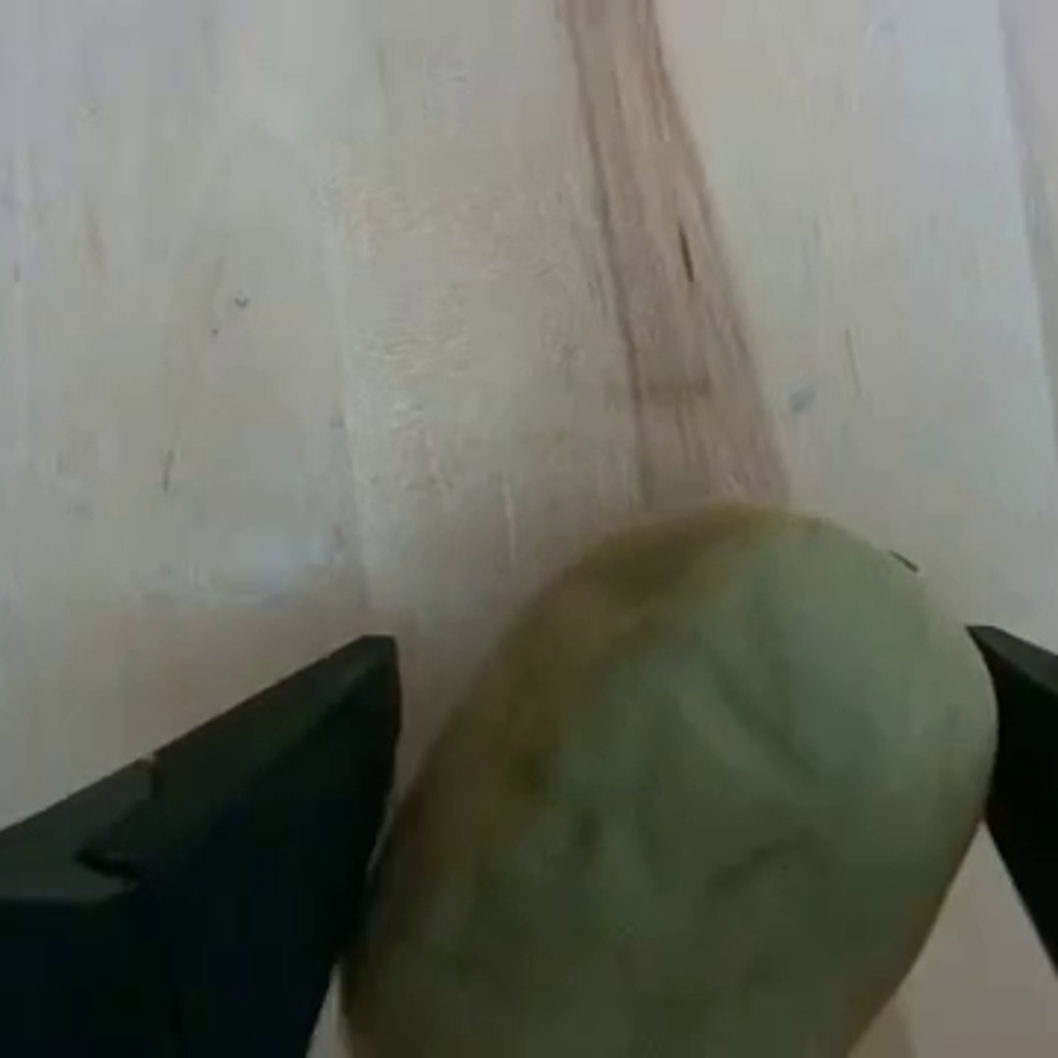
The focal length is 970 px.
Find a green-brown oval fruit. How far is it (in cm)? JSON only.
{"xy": [686, 821], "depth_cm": 8.8}
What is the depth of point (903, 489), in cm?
12.1
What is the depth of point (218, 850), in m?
0.065
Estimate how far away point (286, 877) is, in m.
0.076
